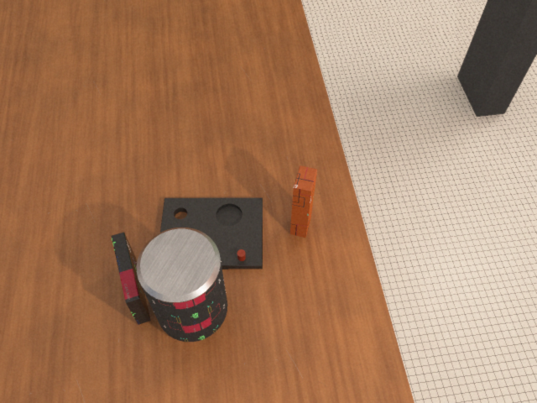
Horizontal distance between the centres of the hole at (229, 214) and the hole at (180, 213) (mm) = 56 millimetres
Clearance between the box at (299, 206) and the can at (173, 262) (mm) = 101 millimetres
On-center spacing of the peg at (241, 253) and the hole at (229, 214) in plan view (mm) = 58 millimetres
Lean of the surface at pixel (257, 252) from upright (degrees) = 89°
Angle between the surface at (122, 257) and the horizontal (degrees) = 0°
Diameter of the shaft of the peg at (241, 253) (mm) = 9 millimetres
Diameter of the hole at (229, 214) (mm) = 30 millimetres
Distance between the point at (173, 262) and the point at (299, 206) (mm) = 154 millimetres
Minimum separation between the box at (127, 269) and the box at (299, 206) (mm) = 173 millimetres
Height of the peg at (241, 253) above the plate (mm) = 11 millimetres
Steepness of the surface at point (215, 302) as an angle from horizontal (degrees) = 90°
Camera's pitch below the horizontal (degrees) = 57°
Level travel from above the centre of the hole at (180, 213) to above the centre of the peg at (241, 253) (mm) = 92 millimetres
